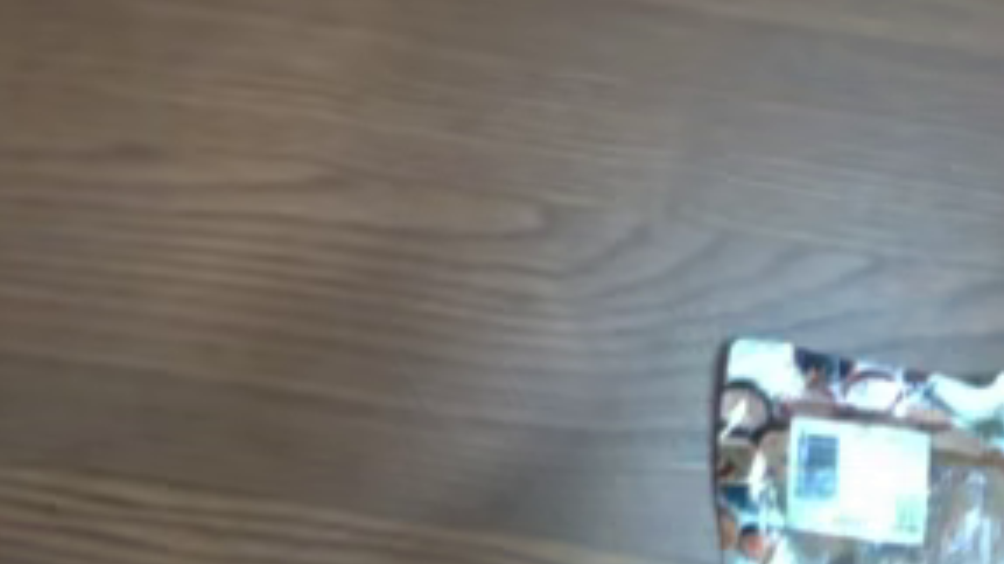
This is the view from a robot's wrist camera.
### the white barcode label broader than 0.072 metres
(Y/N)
N

